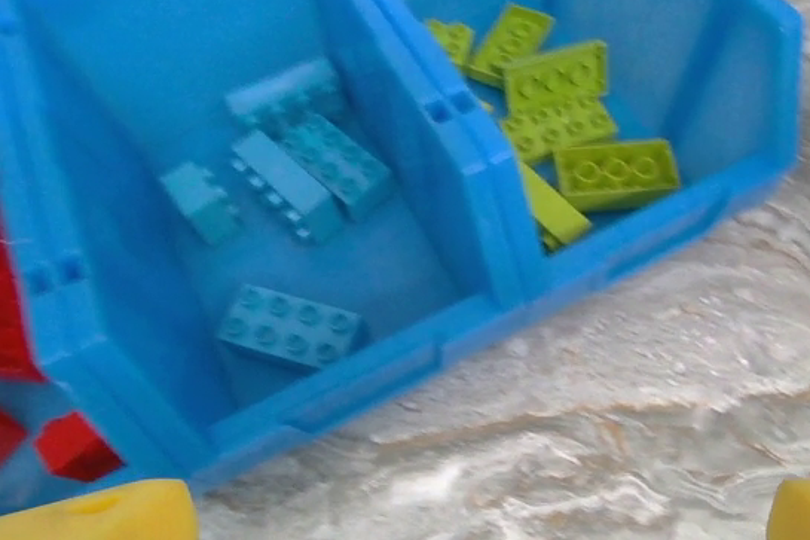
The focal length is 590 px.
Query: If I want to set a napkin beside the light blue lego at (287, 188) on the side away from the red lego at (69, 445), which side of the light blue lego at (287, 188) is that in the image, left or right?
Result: Right
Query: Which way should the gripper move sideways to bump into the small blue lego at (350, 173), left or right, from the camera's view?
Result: Left
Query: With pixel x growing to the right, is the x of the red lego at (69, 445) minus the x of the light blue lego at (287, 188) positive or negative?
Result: Negative
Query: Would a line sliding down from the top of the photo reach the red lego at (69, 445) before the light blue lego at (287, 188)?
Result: No
